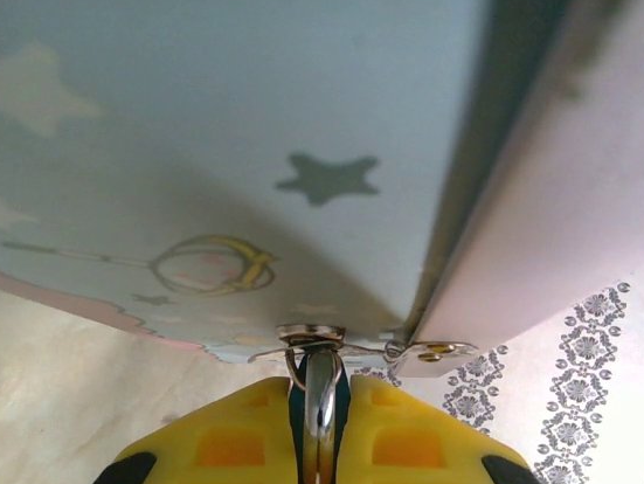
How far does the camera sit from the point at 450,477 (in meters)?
0.06

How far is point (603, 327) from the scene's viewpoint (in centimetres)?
62.6

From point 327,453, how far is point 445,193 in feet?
0.14

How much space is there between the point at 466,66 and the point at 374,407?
62 mm

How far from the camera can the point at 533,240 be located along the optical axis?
0.167 ft

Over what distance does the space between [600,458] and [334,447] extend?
71.2 cm

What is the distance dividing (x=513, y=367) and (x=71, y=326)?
64.0 cm

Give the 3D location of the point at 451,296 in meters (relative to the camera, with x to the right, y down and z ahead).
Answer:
(0.018, 0.008, 0.064)

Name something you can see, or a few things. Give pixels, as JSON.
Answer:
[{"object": "tin box", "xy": [240, 92]}]

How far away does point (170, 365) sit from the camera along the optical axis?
184 millimetres

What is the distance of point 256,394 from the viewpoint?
0.08 meters

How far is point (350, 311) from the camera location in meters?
0.07

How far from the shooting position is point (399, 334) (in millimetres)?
79

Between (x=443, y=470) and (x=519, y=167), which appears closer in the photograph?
(x=519, y=167)

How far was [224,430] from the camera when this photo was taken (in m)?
0.07

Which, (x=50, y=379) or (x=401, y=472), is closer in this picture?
(x=401, y=472)

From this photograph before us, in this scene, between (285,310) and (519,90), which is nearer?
(519,90)

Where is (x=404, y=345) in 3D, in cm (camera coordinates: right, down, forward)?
(1.5, 1.9, 8.4)
